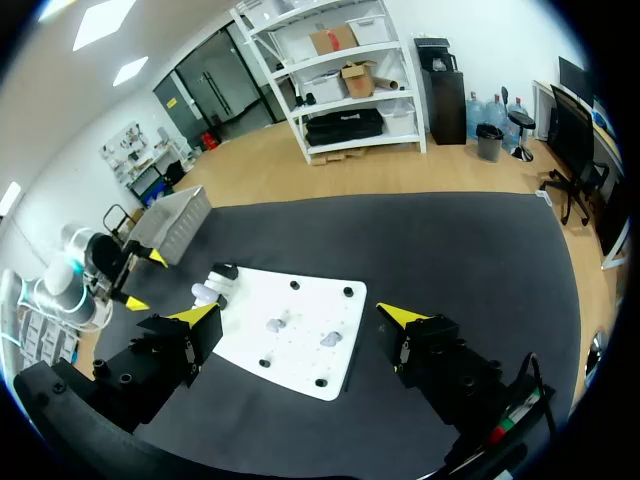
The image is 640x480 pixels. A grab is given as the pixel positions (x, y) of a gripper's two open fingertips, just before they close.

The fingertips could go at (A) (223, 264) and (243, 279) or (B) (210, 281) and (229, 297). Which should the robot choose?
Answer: A

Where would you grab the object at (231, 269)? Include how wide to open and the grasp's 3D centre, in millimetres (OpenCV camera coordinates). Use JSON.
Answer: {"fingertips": [[225, 286], [238, 265]], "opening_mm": 46, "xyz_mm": [-136, 77, 366]}

